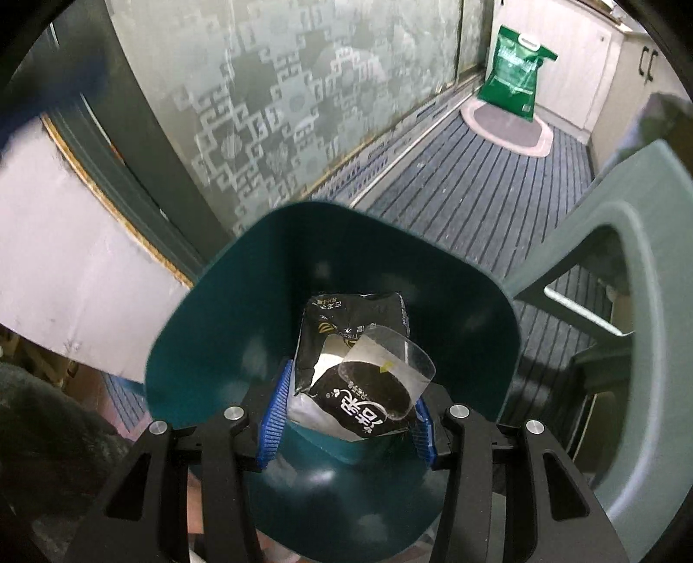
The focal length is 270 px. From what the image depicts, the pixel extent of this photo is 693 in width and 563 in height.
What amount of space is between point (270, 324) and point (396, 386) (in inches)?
8.80

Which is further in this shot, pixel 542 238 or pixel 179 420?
pixel 542 238

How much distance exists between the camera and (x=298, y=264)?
267mm

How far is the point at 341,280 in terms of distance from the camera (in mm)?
275

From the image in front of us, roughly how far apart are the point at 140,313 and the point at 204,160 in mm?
173

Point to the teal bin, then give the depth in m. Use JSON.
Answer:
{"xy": [468, 303], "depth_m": 0.193}

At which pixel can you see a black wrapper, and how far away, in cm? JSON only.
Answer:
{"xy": [348, 367], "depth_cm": 10.0}

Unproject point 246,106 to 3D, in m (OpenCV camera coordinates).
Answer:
(-0.111, -0.207, 0.227)

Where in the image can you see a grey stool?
(641, 269)

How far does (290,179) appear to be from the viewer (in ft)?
1.188

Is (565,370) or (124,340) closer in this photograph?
(124,340)

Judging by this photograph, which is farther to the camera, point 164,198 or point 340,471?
point 340,471

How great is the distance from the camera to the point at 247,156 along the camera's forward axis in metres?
0.275

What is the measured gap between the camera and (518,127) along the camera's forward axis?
0.734 metres

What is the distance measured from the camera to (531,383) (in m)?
0.376

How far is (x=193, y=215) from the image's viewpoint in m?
0.250

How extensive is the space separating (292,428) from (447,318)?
0.301 meters

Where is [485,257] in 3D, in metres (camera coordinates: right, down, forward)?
(0.290, -0.074, 0.495)

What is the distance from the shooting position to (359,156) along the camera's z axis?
469mm

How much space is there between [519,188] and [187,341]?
2.618 feet
